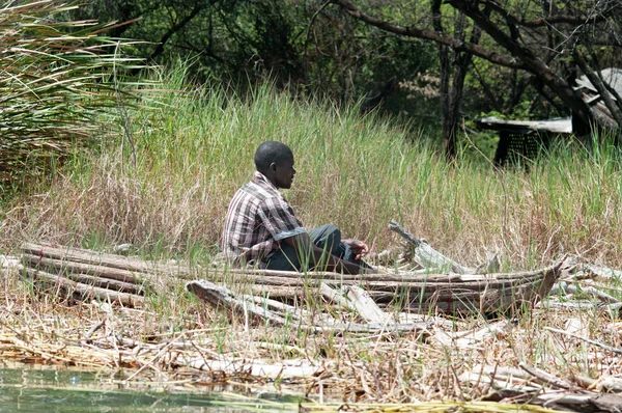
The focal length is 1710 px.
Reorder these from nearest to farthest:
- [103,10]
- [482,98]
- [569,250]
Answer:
1. [569,250]
2. [103,10]
3. [482,98]

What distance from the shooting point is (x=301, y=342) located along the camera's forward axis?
7.98m

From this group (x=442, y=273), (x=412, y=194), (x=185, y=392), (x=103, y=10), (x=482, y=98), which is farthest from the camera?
(x=482, y=98)

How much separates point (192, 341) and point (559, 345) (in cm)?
168

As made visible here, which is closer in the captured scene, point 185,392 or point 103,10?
point 185,392

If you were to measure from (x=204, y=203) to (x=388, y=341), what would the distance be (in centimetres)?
595

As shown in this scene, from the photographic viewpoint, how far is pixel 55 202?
43.4 feet

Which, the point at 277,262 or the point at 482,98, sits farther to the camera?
the point at 482,98

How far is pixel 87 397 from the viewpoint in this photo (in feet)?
21.1

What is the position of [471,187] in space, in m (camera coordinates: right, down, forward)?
(1.51, -0.18, 16.14)

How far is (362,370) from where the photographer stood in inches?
277

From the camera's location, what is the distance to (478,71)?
1644 inches

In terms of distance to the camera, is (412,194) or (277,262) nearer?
(277,262)

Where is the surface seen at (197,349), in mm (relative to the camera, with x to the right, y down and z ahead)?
(-492, 617, 7395)

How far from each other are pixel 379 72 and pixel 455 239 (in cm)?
2223

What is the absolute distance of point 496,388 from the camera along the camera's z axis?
6.53 meters

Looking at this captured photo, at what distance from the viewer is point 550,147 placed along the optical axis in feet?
52.9

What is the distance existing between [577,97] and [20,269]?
1270 centimetres

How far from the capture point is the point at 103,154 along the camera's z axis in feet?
47.3

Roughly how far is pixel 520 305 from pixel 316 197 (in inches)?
238

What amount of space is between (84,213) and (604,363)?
667 centimetres

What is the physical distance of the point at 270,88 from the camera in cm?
1798

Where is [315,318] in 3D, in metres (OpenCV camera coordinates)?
(0.02, 0.57, 8.80)
